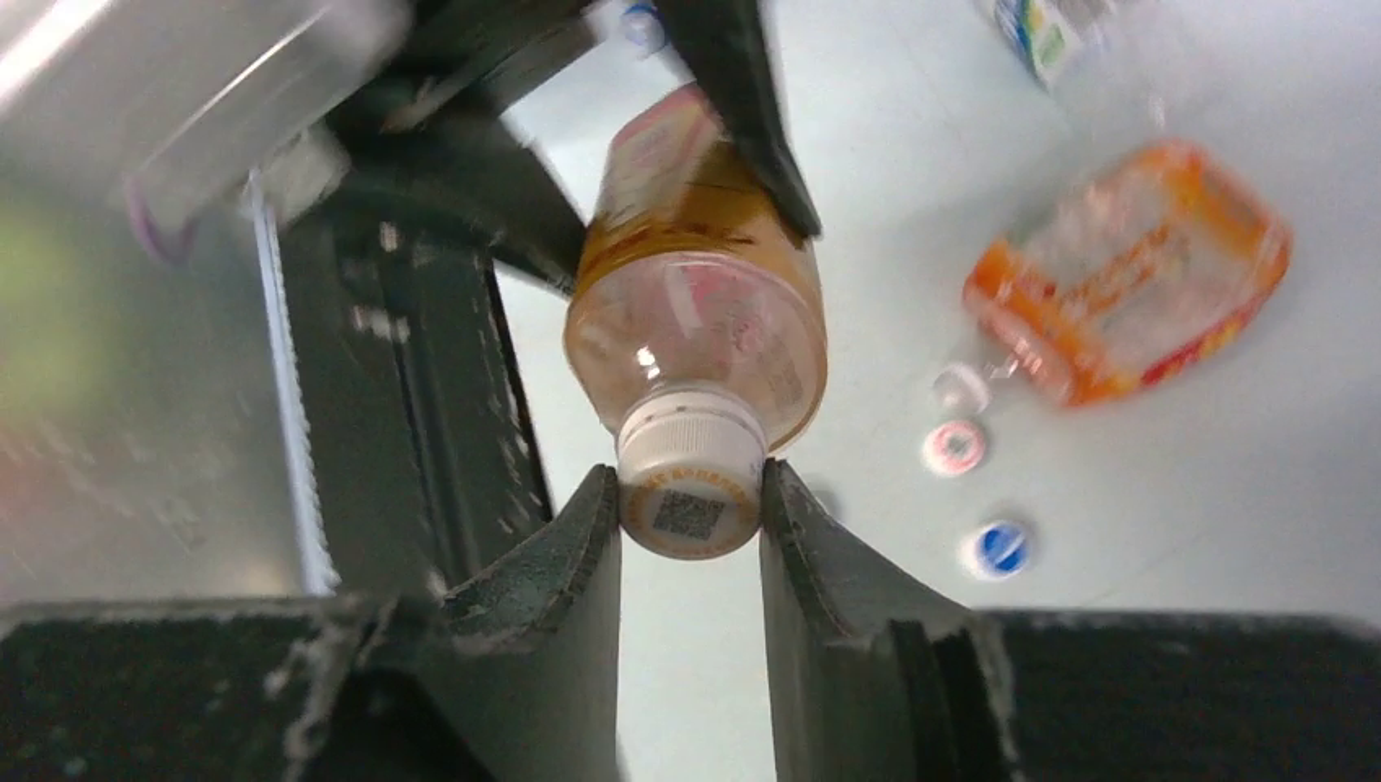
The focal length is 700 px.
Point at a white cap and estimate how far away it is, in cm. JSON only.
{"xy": [692, 439], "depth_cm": 12.9}
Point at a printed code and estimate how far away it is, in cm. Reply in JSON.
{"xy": [688, 514], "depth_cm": 13.0}
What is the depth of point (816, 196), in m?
0.440
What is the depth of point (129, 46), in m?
0.071
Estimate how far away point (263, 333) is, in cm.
41.0
